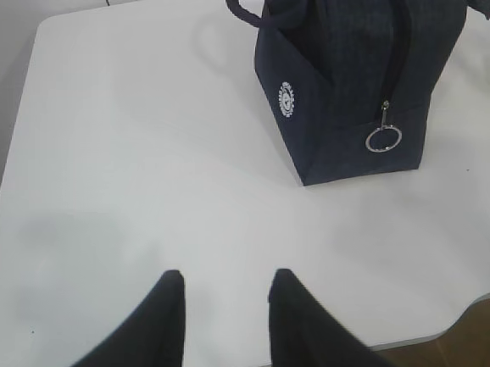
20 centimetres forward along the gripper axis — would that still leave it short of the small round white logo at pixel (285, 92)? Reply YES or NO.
YES

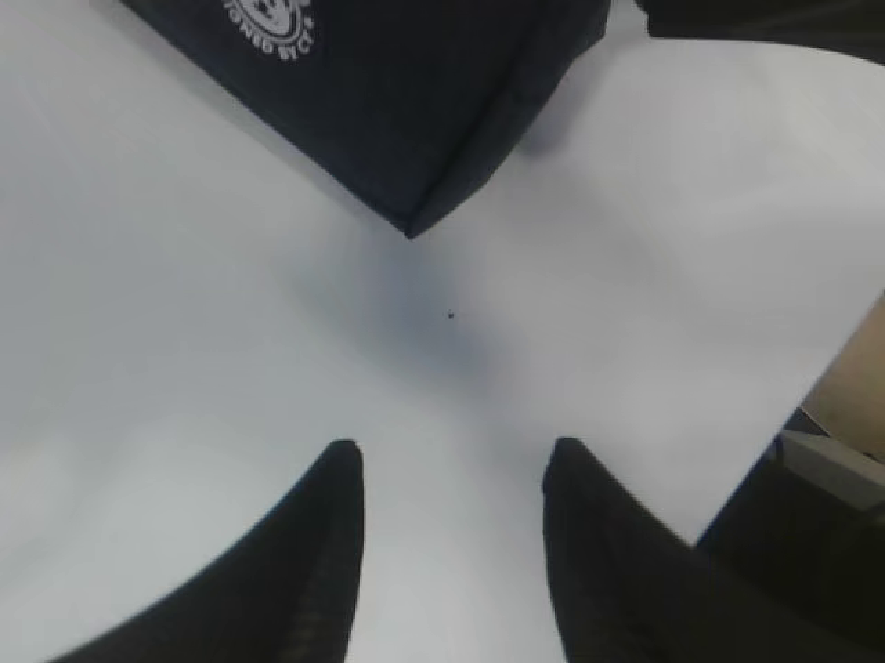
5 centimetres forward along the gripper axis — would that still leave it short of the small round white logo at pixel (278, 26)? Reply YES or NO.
YES

